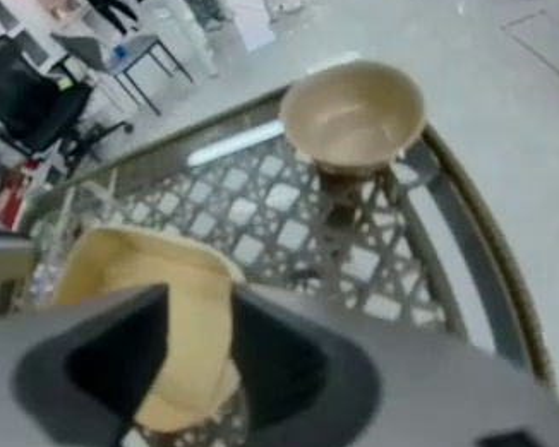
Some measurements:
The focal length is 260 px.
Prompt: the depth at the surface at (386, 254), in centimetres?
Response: Estimated at 21.3 centimetres.

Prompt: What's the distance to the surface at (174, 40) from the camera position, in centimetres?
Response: Somewhere near 188.8 centimetres.

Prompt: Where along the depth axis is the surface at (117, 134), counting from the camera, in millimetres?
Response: Approximately 1458 millimetres.

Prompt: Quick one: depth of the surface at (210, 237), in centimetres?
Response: Close to 25.5 centimetres.

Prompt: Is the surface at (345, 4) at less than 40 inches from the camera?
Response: No.

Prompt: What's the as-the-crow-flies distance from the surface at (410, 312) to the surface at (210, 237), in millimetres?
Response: About 184 millimetres.

